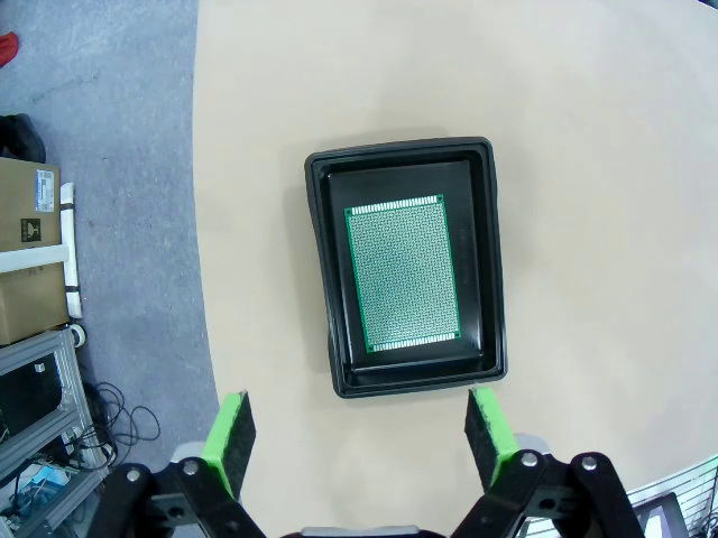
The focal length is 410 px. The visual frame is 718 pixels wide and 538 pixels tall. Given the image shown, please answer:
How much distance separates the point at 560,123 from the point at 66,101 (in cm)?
158.0

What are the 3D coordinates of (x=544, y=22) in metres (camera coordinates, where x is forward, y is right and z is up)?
(0.294, 0.171, 0.232)

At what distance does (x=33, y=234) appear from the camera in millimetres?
1002

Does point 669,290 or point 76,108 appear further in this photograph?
point 76,108

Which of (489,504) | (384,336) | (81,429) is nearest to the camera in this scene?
(489,504)

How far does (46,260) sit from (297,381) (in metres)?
1.215

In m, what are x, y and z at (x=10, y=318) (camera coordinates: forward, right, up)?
(0.894, -1.063, -0.134)

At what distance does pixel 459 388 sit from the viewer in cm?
33.9

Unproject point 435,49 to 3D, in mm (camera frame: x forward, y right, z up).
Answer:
(301, 64, 190)

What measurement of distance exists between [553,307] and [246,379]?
27.9 cm

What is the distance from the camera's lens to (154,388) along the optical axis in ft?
4.139

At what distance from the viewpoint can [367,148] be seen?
0.283 m

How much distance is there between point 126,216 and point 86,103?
47.0 centimetres

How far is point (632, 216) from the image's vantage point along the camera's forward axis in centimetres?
31.6

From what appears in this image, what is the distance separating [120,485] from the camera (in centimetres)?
8.1

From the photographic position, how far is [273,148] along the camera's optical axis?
31.3 centimetres

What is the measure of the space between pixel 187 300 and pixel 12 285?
600 mm

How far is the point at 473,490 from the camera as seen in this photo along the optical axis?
354mm

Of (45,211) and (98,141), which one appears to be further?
(98,141)

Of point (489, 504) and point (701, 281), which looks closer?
point (489, 504)

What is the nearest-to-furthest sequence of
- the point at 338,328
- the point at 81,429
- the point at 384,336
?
the point at 338,328 < the point at 384,336 < the point at 81,429

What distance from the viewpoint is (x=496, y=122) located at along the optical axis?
0.308 meters

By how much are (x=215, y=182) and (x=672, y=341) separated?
47.4 centimetres
